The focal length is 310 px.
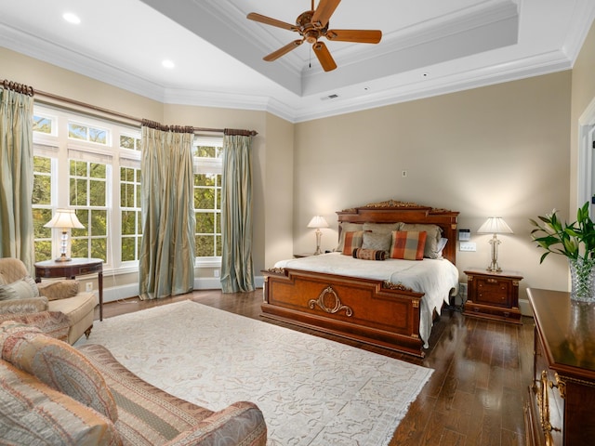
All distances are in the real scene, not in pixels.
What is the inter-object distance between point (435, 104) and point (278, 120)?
2.64m

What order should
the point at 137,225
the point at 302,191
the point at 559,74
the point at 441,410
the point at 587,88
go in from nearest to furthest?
the point at 441,410 → the point at 587,88 → the point at 559,74 → the point at 137,225 → the point at 302,191

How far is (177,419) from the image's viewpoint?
3.62 ft

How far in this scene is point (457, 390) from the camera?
225 cm

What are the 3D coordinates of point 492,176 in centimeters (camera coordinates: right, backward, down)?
(264, -418, -64)

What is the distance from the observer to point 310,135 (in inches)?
231

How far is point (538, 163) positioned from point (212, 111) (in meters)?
4.81

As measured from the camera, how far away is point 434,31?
3.91 metres

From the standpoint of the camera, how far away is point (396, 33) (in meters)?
4.03

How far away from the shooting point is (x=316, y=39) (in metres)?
2.76

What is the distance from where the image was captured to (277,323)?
3.66 m

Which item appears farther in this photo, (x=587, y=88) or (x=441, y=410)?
(x=587, y=88)

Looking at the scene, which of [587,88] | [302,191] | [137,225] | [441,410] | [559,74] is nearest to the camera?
[441,410]

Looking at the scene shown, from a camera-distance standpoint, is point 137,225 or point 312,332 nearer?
point 312,332

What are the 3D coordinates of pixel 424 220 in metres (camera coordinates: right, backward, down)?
(1.88, -4.57, -0.03)

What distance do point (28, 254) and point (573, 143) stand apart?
20.9 feet

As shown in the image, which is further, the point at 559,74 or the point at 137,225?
the point at 137,225

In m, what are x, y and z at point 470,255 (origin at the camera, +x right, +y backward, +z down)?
(2.42, -4.31, 0.46)

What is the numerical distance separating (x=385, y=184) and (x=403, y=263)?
1.72 m

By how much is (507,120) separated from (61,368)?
5046 millimetres

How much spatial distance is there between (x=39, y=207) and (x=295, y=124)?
13.9 feet

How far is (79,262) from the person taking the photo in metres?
3.45

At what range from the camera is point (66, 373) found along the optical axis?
2.74ft
